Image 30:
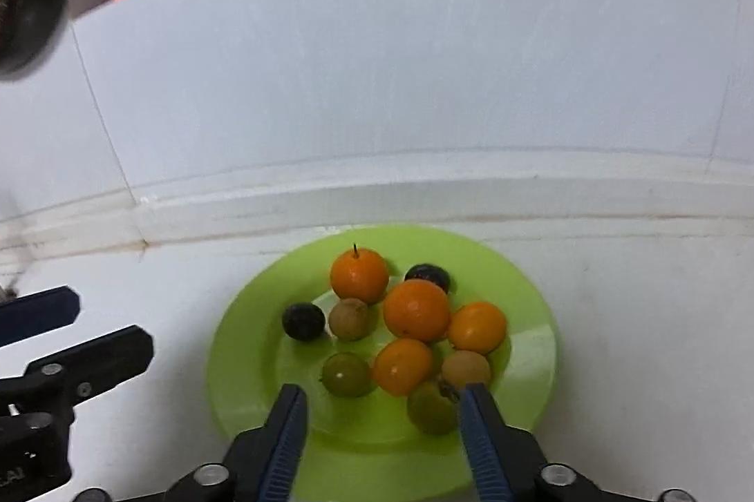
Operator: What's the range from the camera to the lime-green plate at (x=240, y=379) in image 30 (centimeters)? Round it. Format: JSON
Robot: {"answer_cm": 25}
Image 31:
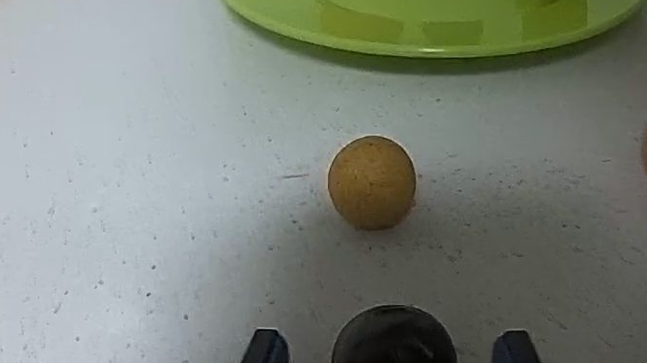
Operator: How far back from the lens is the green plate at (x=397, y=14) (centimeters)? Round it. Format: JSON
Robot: {"answer_cm": 24}
